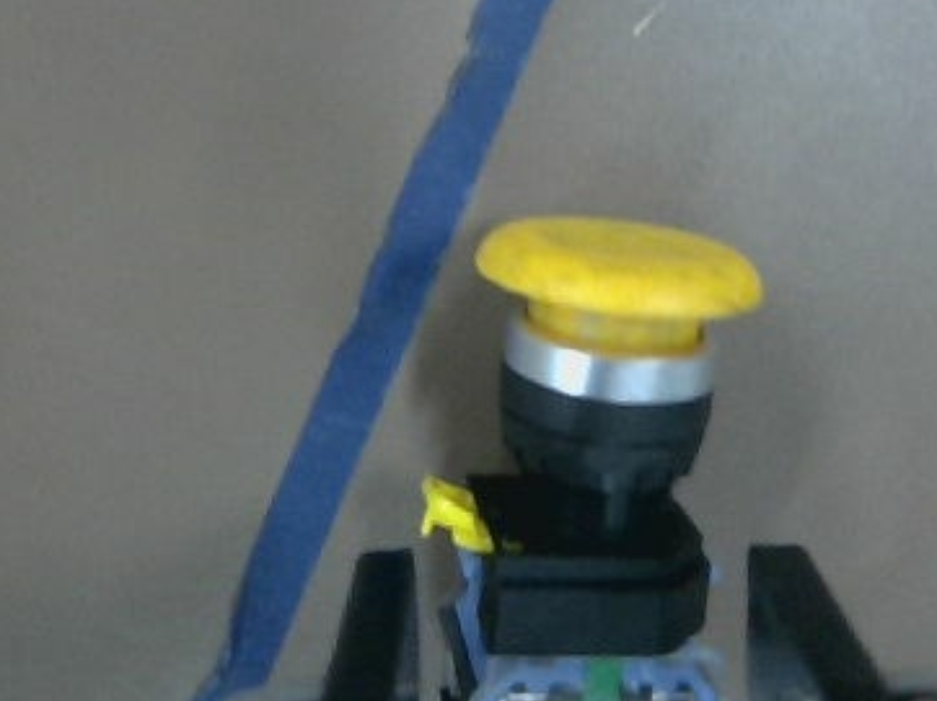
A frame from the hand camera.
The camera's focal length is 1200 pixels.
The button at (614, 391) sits 16 centimeters from the camera.
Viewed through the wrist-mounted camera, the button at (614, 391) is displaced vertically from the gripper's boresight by 3 centimeters up.
